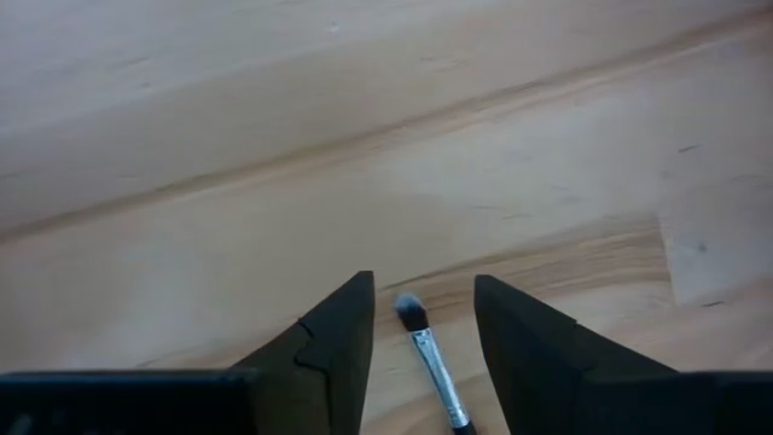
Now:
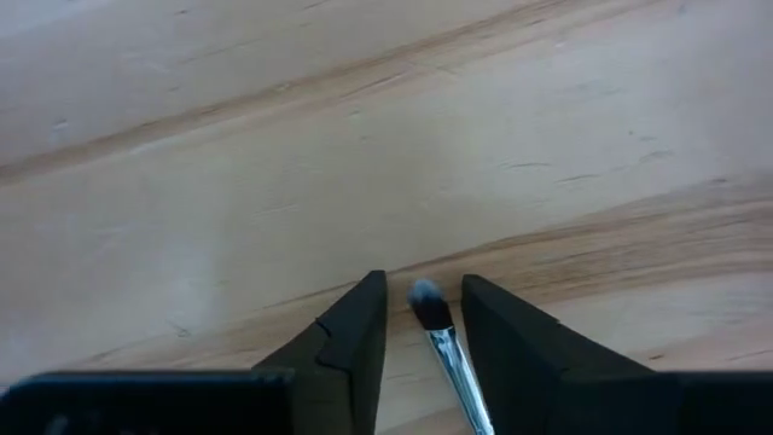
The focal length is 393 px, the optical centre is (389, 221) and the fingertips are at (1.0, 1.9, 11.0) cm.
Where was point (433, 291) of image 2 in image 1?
[415, 301]
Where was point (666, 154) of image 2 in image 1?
[573, 199]
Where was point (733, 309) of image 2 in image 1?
[628, 308]
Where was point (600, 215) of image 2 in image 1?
[531, 243]
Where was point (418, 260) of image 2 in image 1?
[401, 279]
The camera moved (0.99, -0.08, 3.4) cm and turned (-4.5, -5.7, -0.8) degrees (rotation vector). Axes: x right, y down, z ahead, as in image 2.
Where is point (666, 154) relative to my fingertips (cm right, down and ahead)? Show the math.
Match in image 1: (573, 199)
Lens distortion: small
Corrected for the turn = (573, 199) rotated by (4.5, 5.7, 0.8) degrees = (625, 169)
Disparity in x = 625 - 666 = -41 px
Pixels from centre = 625 - 389 = 236 px
Depth = (focal length * move right - pixels from centre * move ahead) / disparity = (393 * 0.99 - 236 * 3.4) / (-41) = (389.07 - 802.4) / (-41) = -413.33 / (-41) = 10.1 cm
Right of the camera = (x - centre x) * depth / focal length = (666 - 389) * 10.1 / 393 = 7.1 cm
Down from the camera = (y - centre y) * depth / focal length = (154 - 221) * 10.1 / 393 = -1.7 cm
From the fingertips = (right, down, depth) - fingertips = (7.1, -1.7, 10.1) - (1.0, 1.9, 11.0) = (6.1, -3.6, -0.9) cm
Is that point where the fingertips would close? no
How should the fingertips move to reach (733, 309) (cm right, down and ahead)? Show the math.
Match in image 1: (628, 308)
Lens distortion: small
Corrected for the turn = (628, 308) rotated by (4.5, 5.7, 0.8) degrees = (680, 285)
Disparity in x = 680 - 733 = -53 px
Pixels from centre = 680 - 389 = 291 px
Depth = (focal length * move right - pixels from centre * move ahead) / disparity = (393 * 0.99 - 291 * 3.4) / (-53) = (389.07 - 989.4) / (-53) = -600.33 / (-53) = 11.3 cm
Right of the camera = (x - centre x) * depth / focal length = (733 - 389) * 11.3 / 393 = 9.9 cm
Down from the camera = (y - centre y) * depth / focal length = (309 - 221) * 11.3 / 393 = 2.5 cm
From the fingertips = (right, down, depth) - fingertips = (9.9, 2.5, 11.3) - (1.0, 1.9, 11.0) = (8.9, 0.6, 0.3) cm
Is that point where the fingertips would close? no
